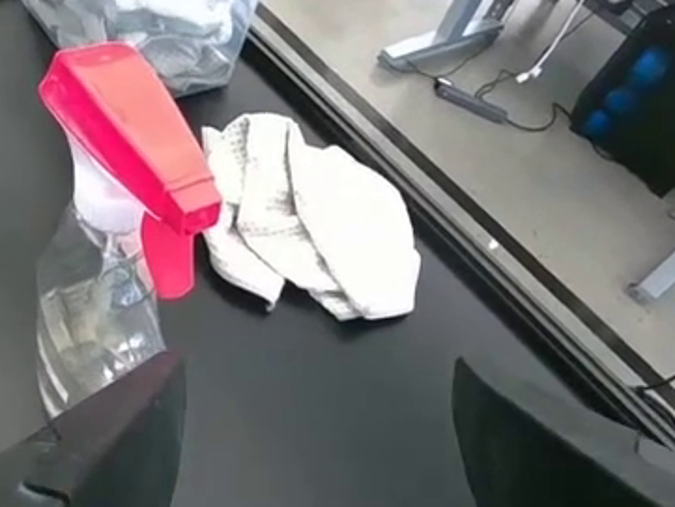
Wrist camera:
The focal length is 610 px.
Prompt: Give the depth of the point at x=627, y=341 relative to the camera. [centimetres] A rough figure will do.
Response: It's 192cm away.

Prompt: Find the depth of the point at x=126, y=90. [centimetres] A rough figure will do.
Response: It's about 19cm away.

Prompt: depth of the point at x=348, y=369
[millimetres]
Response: Looks like 477mm.

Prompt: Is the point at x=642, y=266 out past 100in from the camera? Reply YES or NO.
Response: NO

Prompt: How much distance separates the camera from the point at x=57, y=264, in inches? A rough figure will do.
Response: 11in or so.

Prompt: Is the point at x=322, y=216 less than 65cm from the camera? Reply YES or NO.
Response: YES

